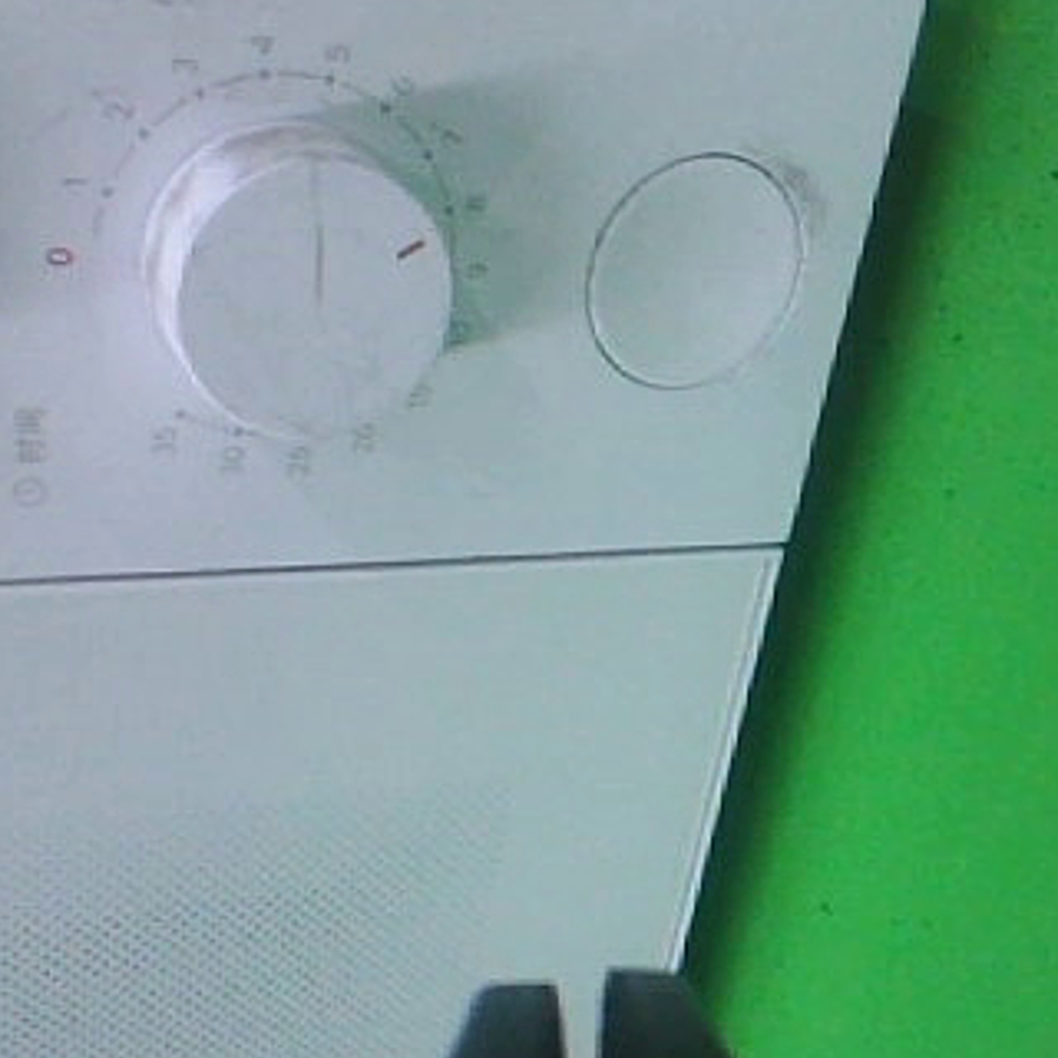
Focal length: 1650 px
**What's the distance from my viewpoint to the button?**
23.7 cm

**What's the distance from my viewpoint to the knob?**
20.0 cm

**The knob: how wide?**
3.5 cm

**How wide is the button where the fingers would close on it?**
3.4 cm

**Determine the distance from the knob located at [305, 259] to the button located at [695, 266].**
6.3 cm

